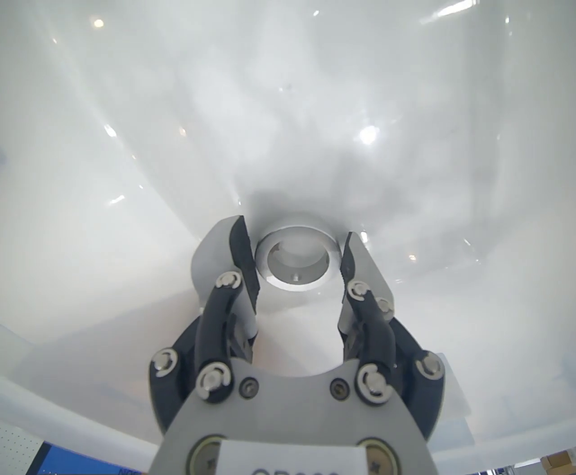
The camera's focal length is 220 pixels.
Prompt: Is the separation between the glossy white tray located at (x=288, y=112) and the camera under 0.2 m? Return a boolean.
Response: true

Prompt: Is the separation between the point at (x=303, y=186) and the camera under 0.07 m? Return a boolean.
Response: false

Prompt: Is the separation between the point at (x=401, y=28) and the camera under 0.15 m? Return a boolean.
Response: true

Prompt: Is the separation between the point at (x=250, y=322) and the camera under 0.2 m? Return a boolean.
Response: true

